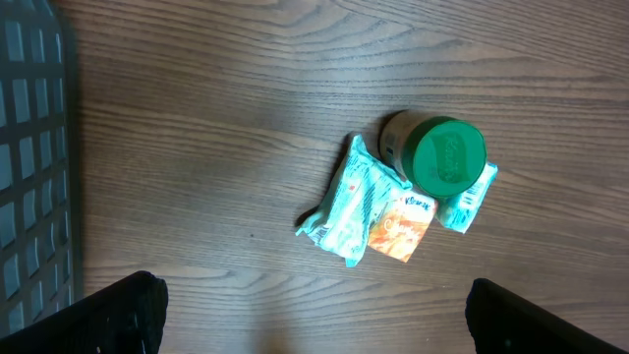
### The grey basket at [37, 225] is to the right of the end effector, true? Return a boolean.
false

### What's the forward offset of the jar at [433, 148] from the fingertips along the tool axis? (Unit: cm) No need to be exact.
17 cm

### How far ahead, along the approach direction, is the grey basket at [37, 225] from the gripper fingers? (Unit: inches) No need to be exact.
4 in

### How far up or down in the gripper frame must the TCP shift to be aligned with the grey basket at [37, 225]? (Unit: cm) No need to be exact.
down 6 cm

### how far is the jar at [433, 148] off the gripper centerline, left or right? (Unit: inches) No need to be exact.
right 4 in

